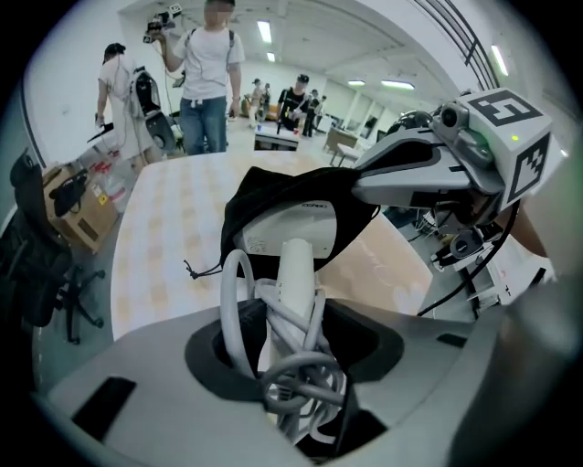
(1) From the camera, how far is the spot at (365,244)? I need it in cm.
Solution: about 31.3 cm
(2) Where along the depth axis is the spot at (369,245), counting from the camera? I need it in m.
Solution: about 0.315 m
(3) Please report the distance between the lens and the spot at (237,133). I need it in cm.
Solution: about 323.2 cm
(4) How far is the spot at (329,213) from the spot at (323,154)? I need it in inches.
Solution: about 162.9 in
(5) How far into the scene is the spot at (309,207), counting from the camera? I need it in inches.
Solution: about 5.0 in
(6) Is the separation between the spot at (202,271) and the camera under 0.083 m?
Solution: no
